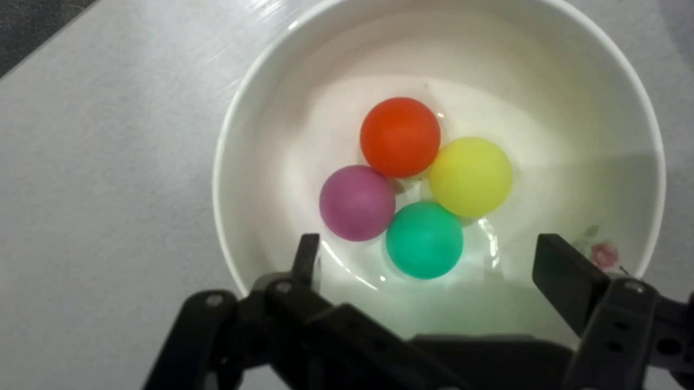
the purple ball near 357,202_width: 38 mm
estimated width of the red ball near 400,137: 38 mm
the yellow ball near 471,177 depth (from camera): 184 mm
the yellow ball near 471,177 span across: 38 mm
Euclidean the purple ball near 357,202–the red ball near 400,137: 37 mm
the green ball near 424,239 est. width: 37 mm
